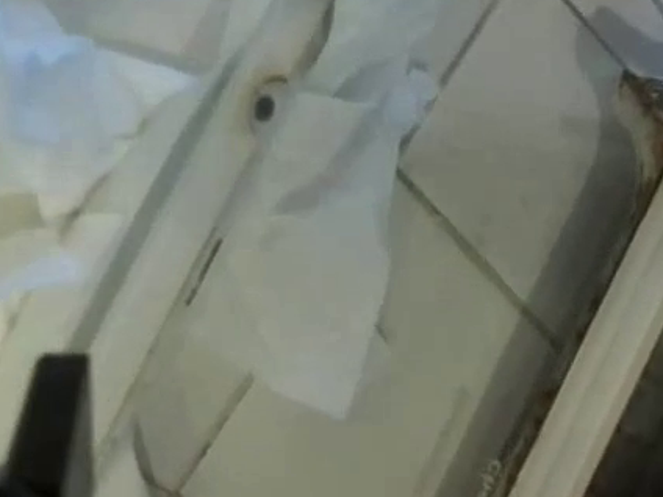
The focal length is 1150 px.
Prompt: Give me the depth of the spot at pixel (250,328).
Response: About 0.303 metres.

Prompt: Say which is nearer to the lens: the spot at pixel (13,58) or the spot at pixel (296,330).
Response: Should be the spot at pixel (13,58).

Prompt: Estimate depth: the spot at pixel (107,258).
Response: The camera is 0.255 metres from the spot at pixel (107,258).

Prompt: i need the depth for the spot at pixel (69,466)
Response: Its depth is about 0.125 metres.

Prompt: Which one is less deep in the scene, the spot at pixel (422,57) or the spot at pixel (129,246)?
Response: That would be the spot at pixel (129,246).

